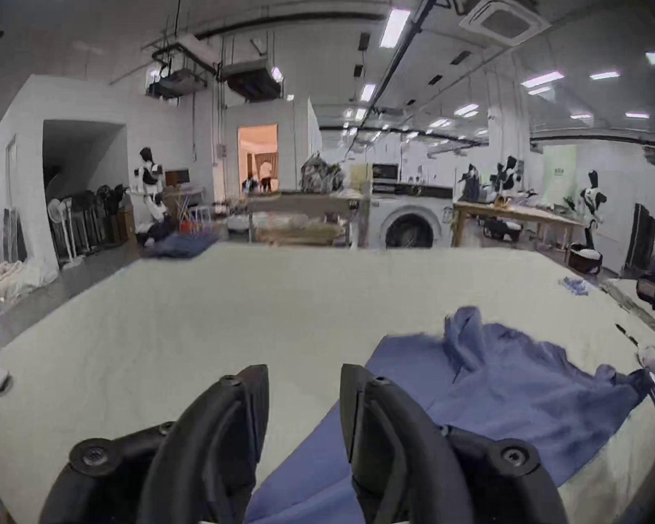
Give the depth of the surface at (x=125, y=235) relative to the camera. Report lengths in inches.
The surface at (x=125, y=235) sits about 132.0 in away.

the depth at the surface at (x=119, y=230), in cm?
Approximately 330.9 cm.

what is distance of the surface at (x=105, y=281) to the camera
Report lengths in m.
Approximately 0.562 m.

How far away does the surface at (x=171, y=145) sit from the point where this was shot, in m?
4.134 m from the camera.

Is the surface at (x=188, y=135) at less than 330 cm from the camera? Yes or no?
No.

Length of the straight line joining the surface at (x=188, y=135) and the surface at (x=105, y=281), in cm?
It's about 582.0 cm.

